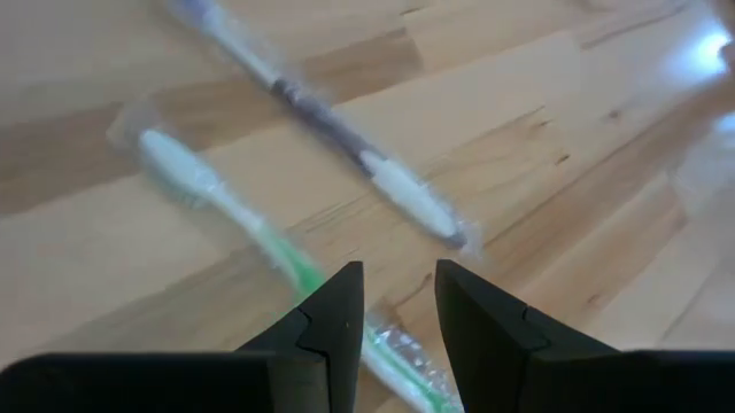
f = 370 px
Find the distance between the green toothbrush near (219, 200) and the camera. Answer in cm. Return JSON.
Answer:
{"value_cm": 15.1}
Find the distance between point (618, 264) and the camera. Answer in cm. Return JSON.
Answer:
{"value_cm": 24.5}
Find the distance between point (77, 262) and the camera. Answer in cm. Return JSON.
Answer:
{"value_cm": 12.7}
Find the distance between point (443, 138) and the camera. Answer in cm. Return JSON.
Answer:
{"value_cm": 20.5}
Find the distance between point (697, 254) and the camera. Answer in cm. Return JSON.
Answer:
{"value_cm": 28.7}
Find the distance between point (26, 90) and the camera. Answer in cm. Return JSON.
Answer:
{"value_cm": 13.1}
